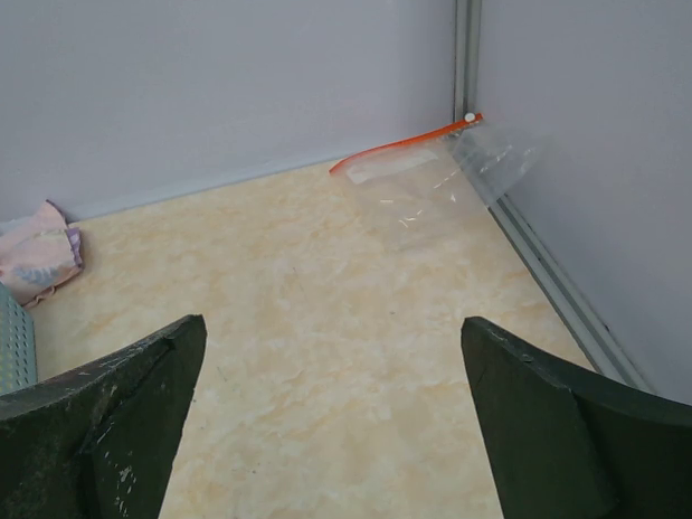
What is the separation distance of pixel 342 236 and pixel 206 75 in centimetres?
32.3

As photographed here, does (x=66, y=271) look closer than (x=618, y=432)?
No

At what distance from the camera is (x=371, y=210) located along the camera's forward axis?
64.1 centimetres

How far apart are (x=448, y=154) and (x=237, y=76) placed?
0.353 meters

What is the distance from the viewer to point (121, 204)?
0.766 meters

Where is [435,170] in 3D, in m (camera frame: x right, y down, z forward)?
(0.140, -0.139, 0.686)

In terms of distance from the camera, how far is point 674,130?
13.20 inches

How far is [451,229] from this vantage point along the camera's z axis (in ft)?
1.936

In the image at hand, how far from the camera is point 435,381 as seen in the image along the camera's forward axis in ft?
1.445

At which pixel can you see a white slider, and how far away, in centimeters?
(471, 119), 72.2 centimeters

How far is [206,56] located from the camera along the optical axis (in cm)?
63.8

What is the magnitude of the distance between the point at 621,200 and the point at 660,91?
0.106 metres

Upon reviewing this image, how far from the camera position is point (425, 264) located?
0.553m

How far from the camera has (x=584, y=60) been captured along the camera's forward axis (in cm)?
41.9

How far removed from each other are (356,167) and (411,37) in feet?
0.699

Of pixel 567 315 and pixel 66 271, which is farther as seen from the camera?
pixel 66 271

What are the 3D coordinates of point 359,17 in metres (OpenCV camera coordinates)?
(0.020, -0.353, 0.637)

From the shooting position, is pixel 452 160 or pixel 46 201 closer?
pixel 452 160
